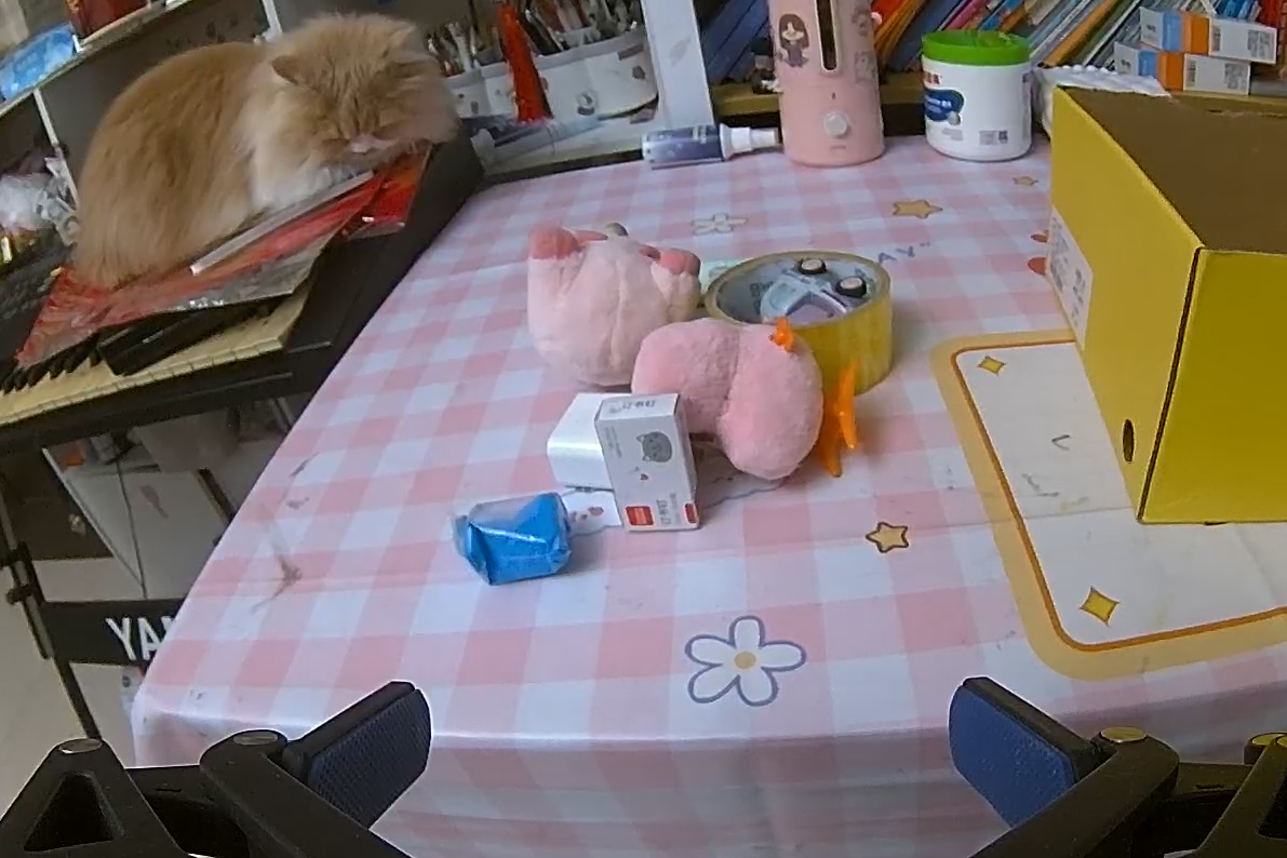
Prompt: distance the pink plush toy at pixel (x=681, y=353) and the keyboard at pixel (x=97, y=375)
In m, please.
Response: 0.589 meters or so.

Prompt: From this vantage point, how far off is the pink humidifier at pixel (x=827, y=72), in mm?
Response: 582 millimeters, roughly.

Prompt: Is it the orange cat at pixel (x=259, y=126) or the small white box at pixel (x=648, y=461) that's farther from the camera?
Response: The orange cat is farther.

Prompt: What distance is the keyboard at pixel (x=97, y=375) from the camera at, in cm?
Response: The camera is 57.2 centimeters from the keyboard at pixel (x=97, y=375).

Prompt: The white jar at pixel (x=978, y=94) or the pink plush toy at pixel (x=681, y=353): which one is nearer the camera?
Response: The pink plush toy sits closer.

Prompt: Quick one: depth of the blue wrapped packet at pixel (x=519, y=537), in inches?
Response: 12.2 inches from the camera.

